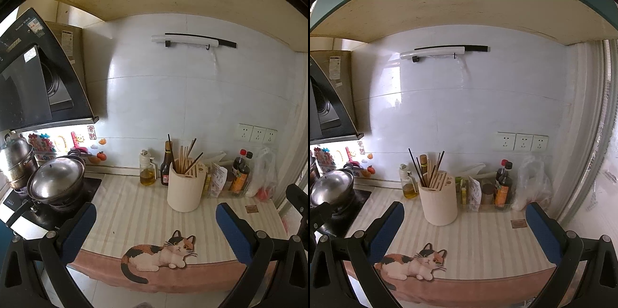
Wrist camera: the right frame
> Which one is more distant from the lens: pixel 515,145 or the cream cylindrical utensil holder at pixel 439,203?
Between the cream cylindrical utensil holder at pixel 439,203 and pixel 515,145, the one that lies farther from the camera is pixel 515,145.
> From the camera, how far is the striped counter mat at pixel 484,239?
The striped counter mat at pixel 484,239 lies at roughly 51.5 centimeters from the camera.
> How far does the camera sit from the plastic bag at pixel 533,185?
The range from the camera to the plastic bag at pixel 533,185 is 58.1 centimeters.
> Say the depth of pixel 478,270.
By my estimate, pixel 478,270 is 39.2 centimeters from the camera.
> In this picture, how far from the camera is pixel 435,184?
The z-distance from the camera to pixel 435,184 is 53.4 centimeters.
